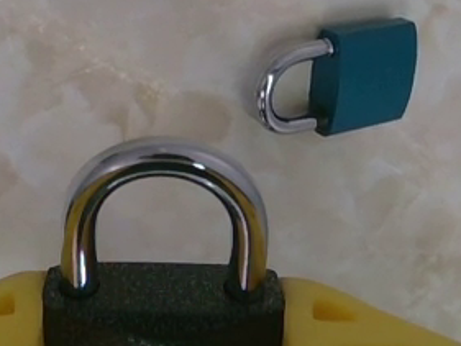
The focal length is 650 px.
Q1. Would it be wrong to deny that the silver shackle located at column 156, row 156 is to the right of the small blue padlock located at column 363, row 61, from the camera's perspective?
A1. no

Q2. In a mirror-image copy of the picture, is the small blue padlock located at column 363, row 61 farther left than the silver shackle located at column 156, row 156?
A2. yes

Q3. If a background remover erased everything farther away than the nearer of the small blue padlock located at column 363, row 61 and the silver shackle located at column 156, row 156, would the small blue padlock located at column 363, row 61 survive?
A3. no

